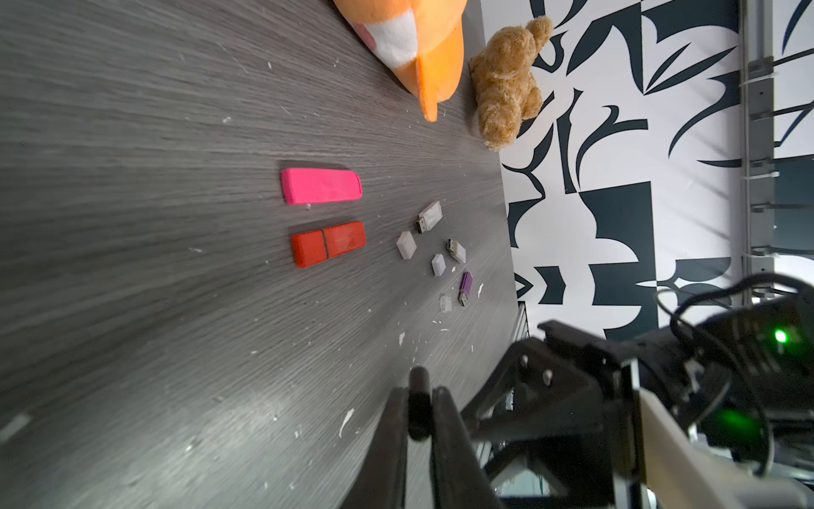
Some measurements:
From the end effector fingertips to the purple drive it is 30.4 centimetres.
